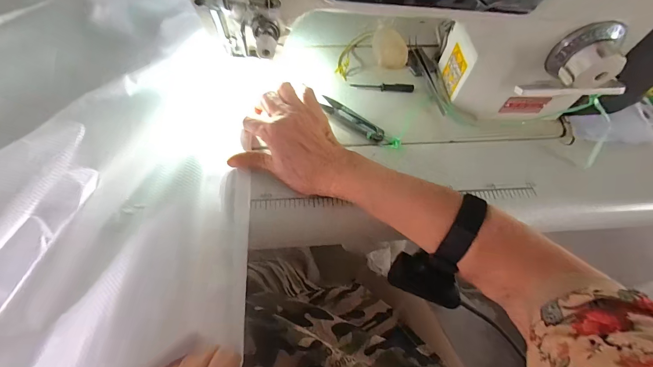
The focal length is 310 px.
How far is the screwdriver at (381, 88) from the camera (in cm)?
40.9
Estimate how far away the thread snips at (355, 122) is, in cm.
37.8
